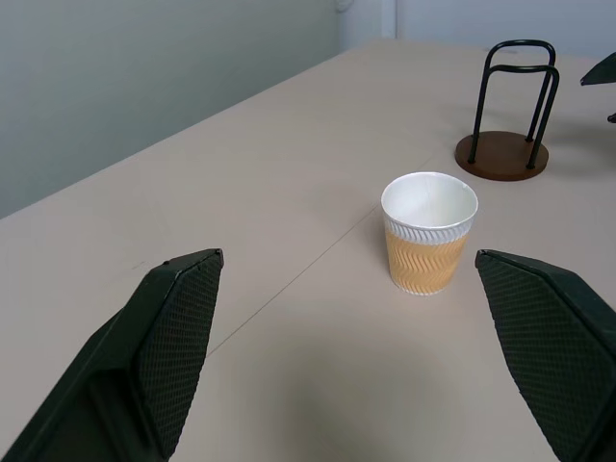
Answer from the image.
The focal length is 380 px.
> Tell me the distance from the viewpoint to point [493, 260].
Approx. 96 millimetres
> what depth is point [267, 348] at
Approx. 304 millimetres
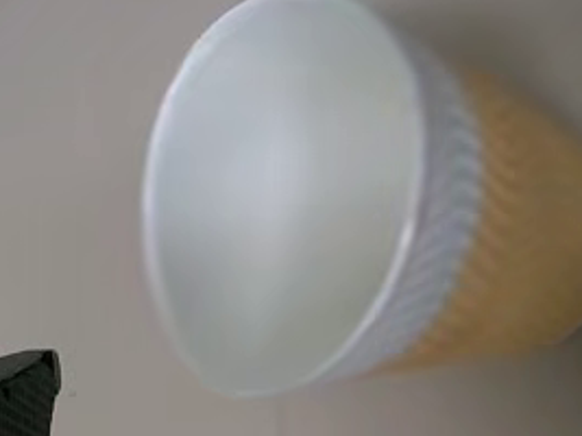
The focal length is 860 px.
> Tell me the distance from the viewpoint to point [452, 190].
Approx. 134 millimetres
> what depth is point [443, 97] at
Approx. 137 millimetres
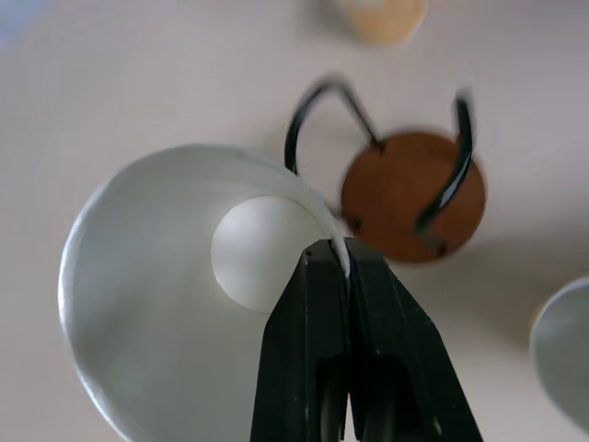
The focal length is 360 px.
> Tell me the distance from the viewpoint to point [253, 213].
Approx. 141 millimetres
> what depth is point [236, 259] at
Approx. 146 millimetres
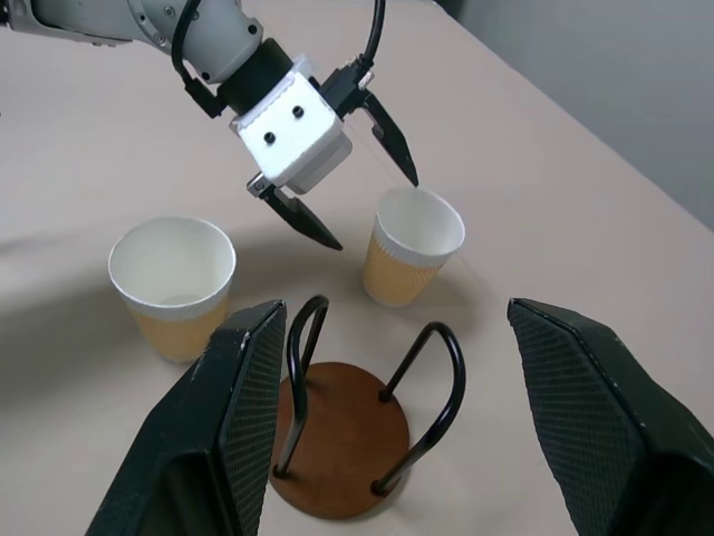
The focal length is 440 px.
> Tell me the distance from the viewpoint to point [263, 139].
Approx. 235 millimetres
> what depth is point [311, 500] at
Approx. 270 millimetres
